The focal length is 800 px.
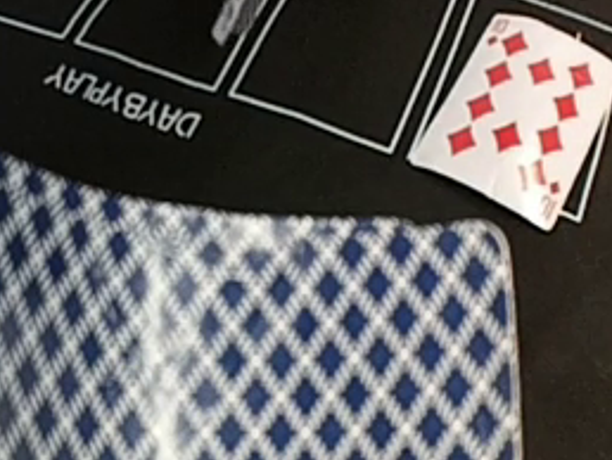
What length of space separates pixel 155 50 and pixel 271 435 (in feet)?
0.962

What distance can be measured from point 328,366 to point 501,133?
0.251m

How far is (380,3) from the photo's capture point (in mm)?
334

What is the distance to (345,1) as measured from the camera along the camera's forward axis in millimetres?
335

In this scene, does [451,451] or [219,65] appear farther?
[219,65]

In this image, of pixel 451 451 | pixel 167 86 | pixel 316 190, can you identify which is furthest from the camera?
pixel 167 86

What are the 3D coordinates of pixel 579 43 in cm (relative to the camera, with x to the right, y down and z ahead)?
(11.5, -7.5, 31.4)

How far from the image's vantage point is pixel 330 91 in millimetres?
317

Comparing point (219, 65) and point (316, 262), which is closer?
point (316, 262)

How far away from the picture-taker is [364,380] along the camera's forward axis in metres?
0.063

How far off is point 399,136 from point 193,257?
0.250 m

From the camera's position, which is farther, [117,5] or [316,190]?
[117,5]

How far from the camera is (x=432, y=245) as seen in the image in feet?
0.226

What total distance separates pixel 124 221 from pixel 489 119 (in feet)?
0.840

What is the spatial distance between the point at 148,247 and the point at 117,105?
10.62 inches

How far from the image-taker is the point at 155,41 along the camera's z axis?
0.334 metres

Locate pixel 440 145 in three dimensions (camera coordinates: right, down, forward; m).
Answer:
(0.051, -0.032, 0.301)

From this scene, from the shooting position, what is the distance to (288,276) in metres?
0.066

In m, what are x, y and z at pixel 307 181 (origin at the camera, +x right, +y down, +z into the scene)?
(0.000, -0.018, 0.302)

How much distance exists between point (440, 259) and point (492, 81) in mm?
257

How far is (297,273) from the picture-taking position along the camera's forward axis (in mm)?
66

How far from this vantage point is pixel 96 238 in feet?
0.206

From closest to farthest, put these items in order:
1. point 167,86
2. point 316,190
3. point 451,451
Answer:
point 451,451
point 316,190
point 167,86
